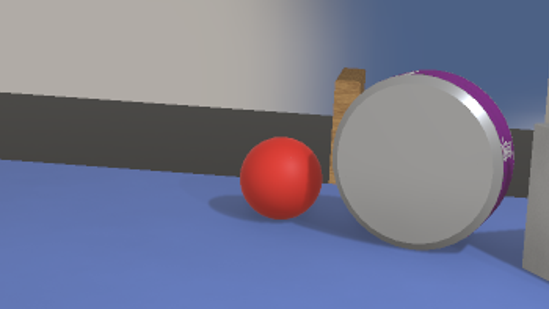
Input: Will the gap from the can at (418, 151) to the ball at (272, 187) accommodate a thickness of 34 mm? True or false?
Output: False
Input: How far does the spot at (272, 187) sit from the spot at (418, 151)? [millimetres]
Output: About 80 mm
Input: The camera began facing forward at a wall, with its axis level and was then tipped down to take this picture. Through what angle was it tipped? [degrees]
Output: About 11 degrees
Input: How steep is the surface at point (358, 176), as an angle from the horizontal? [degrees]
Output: About 90 degrees
